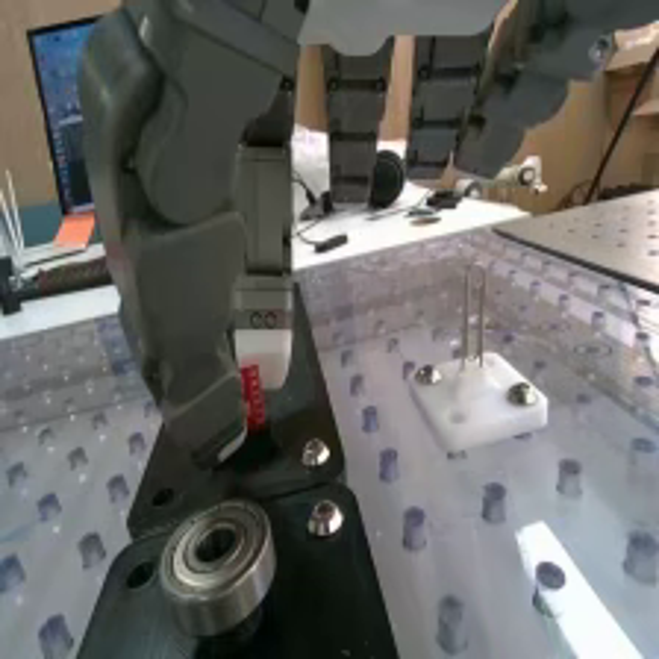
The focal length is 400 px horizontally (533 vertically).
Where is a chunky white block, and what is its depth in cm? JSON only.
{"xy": [469, 407], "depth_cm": 14.4}
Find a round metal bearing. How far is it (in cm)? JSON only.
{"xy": [219, 566], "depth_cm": 8.3}
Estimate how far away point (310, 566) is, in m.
0.098
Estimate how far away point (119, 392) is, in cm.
21.9
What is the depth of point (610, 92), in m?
2.750
